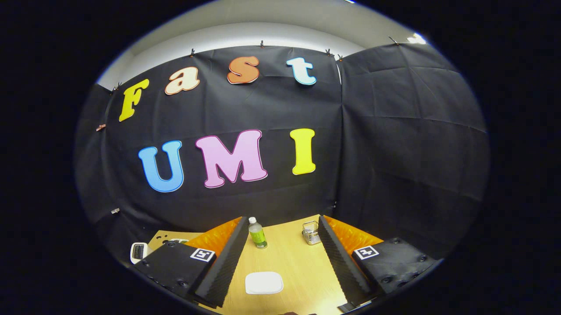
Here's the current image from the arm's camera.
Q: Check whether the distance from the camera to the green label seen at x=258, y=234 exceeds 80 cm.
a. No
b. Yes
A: a
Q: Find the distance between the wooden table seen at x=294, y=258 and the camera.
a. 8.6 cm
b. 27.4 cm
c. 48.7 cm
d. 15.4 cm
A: c
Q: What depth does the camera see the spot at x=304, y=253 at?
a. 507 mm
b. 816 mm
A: a
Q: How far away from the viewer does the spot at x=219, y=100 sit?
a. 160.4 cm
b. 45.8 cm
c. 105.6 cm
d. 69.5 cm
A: d
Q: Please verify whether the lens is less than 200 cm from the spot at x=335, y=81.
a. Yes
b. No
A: a
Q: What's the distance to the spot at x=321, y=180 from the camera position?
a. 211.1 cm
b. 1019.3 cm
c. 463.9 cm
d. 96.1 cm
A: d
